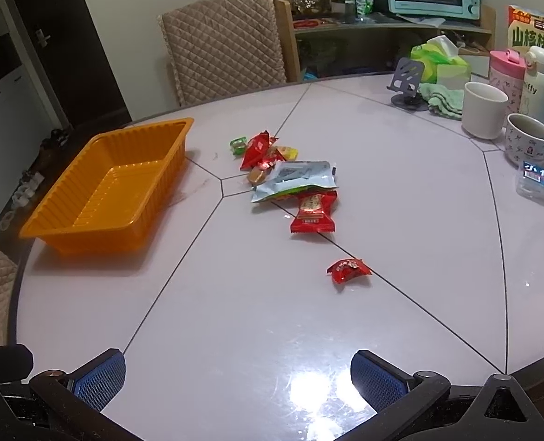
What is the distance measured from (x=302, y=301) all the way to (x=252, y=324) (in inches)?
2.24

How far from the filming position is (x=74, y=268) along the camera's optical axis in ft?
1.422

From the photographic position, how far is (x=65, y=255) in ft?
1.507

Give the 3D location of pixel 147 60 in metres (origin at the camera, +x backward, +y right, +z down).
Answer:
(-1.405, -0.544, -0.755)

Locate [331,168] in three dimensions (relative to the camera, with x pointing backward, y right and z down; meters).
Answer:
(-0.467, 0.081, -0.072)

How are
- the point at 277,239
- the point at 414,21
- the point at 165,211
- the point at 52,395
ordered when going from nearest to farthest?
the point at 52,395, the point at 277,239, the point at 165,211, the point at 414,21

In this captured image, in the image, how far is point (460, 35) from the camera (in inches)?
47.26

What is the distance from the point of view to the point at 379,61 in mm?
1509

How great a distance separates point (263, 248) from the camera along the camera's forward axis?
0.411 metres

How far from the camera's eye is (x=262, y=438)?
248 mm

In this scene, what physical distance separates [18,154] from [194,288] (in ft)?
8.876

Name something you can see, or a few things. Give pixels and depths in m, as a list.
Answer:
- red packet (314, 213): 0.401 m
- round white table (424, 273): 0.352 m
- lone red candy (349, 269): 0.349 m
- silver pouch (296, 179): 0.462 m
- empty orange plastic tray (164, 166): 0.458 m

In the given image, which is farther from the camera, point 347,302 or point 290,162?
point 290,162

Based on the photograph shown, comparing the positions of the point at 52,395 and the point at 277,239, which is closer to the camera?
the point at 52,395

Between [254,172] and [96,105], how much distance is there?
3.058 meters

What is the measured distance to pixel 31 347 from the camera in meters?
0.340

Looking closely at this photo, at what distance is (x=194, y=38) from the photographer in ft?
3.858

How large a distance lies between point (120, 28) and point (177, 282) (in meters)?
1.404
